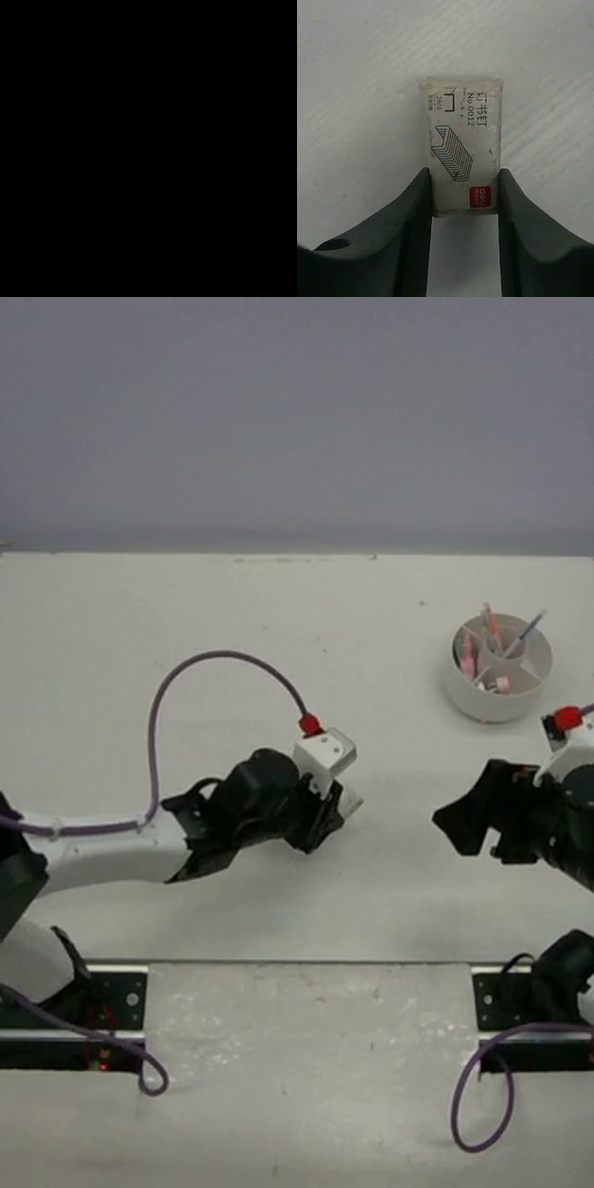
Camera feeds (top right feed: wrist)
To grasp the staple box at <464, 144>, what opening width is needed (mm)?
~28 mm
From end to end, how long is the staple box at <464, 144> (mm)?
~53 mm
